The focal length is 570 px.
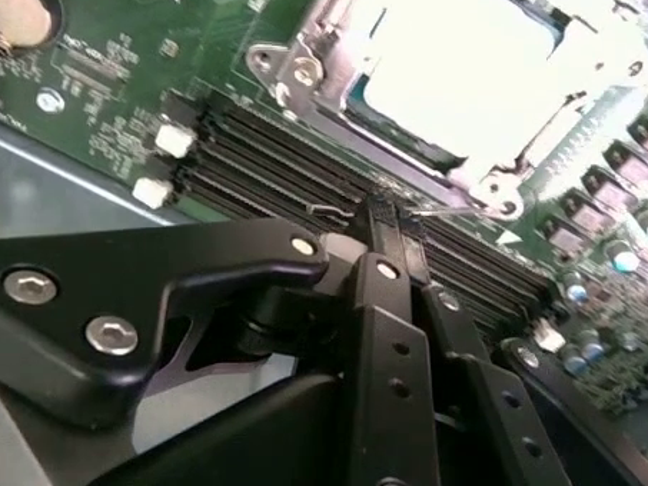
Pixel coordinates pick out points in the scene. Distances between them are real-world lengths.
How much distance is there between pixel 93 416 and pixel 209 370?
0.03 metres

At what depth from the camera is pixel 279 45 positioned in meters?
0.17

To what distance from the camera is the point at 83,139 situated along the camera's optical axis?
0.622ft

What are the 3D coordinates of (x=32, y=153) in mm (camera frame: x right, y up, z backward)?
(-95, 29, -188)

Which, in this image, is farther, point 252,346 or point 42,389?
point 252,346

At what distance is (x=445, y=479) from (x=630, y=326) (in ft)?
0.58

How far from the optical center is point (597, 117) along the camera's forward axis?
174mm

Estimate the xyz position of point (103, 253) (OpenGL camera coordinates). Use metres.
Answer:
(-0.033, -0.002, -0.085)

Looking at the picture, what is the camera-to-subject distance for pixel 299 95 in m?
0.17

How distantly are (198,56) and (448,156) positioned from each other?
0.08 meters

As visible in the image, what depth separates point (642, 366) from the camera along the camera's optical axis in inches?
9.10

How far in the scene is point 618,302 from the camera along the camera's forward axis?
213 mm

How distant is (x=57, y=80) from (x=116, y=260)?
120 millimetres

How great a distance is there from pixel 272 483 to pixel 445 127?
13.0cm

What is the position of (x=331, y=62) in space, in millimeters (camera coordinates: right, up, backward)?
(2, 52, -164)

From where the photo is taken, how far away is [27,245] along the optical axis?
7.9 cm

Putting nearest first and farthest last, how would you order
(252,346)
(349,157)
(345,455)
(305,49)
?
(345,455), (252,346), (305,49), (349,157)

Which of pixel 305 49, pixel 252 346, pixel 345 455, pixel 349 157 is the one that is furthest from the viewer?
pixel 349 157

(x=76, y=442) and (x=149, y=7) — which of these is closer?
(x=76, y=442)

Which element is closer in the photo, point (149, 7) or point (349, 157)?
point (149, 7)

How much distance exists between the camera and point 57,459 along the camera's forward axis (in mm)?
65

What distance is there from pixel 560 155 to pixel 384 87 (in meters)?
0.06

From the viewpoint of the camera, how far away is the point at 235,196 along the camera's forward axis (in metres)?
0.20
